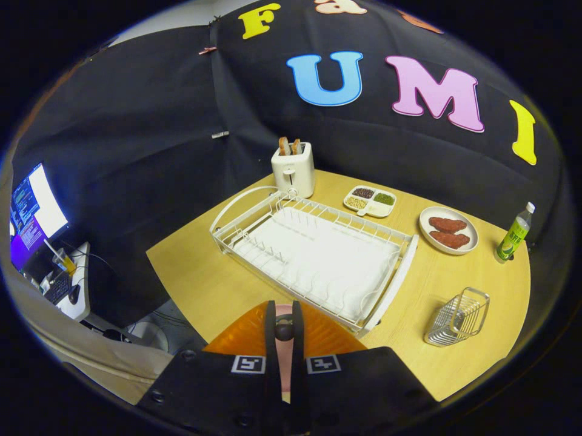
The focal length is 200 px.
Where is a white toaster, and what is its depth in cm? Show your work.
Position in the image: (294, 169)
Endpoints: (273, 173), (313, 168)
Size in the image = √((313 − 273)² + (173 − 168)²) = 40 px
Physical size ≈ 12.5 cm
Distance from the camera = focal length × physical size ÷ size in the image = 200 × 12.5 ÷ 40 = 62.5 cm
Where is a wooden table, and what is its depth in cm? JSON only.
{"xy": [191, 272], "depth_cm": 44.5}
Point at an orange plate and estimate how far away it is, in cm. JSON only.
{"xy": [239, 336], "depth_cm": 8.8}
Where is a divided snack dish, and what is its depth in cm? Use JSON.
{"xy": [370, 201], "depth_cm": 58.4}
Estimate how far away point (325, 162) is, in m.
0.837
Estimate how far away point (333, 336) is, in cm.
8.8
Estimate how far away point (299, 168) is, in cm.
56.6
